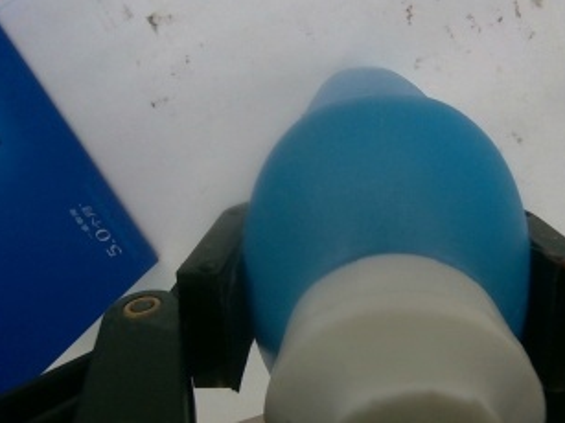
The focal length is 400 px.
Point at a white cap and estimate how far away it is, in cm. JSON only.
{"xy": [426, 317], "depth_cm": 5.4}
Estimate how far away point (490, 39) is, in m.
0.19
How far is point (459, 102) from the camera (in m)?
0.20
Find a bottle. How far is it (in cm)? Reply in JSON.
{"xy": [387, 243], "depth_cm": 7.1}
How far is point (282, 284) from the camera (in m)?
0.08
